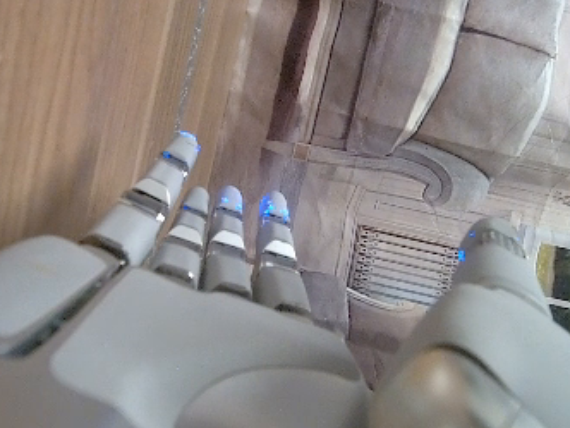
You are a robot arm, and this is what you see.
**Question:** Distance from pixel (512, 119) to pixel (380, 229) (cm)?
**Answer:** 23.5

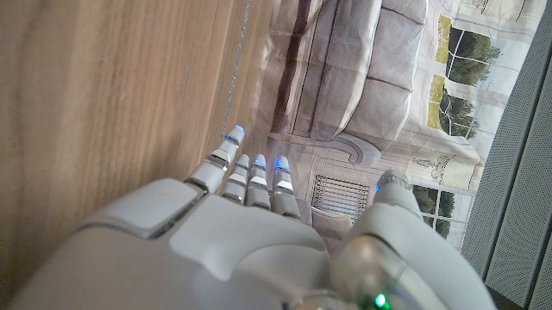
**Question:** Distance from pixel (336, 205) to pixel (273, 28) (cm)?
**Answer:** 53.6

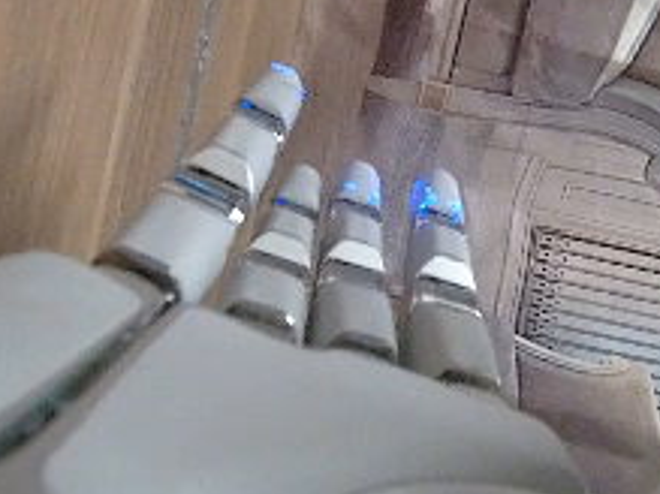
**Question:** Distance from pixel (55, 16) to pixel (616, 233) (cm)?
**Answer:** 52.8

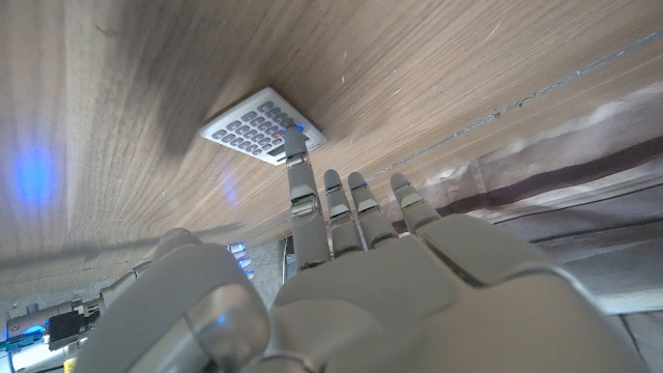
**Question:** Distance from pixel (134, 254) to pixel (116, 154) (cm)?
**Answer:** 24.0

